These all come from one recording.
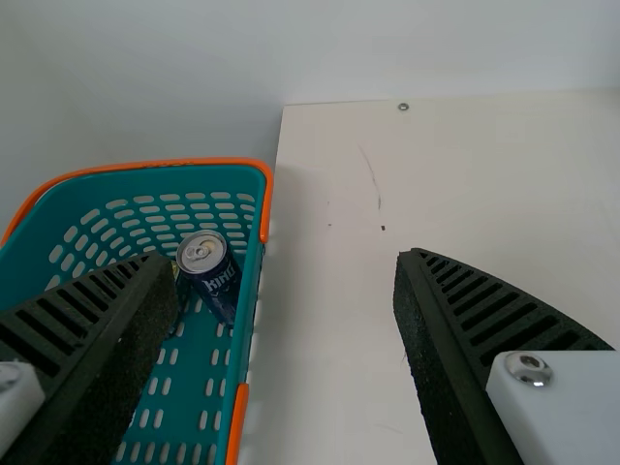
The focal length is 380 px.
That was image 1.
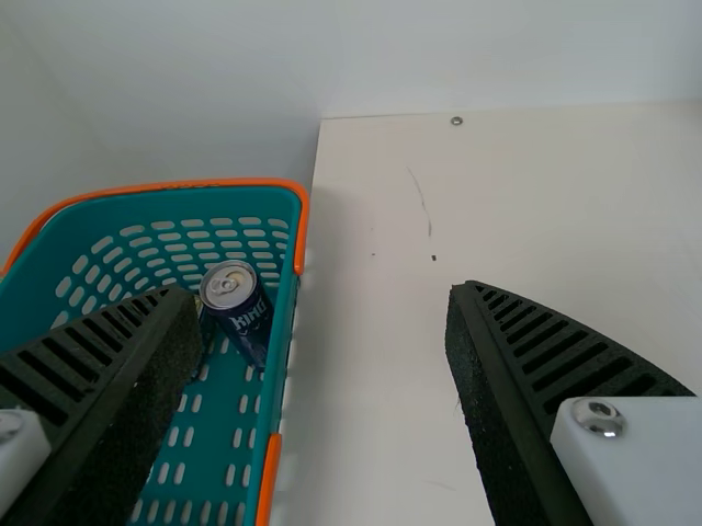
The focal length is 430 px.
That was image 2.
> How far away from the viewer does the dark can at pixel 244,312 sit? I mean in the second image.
15.6 inches
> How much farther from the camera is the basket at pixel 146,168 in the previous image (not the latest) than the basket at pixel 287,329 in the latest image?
4.5 inches
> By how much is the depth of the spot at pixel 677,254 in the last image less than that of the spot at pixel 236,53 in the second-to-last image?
4.4 inches
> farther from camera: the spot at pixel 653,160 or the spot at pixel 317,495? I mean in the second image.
the spot at pixel 653,160
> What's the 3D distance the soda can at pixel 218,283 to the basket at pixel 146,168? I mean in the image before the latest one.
6.8 inches
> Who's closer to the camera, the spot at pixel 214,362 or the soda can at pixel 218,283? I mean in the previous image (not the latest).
the soda can at pixel 218,283
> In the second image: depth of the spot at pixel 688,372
12.8 inches
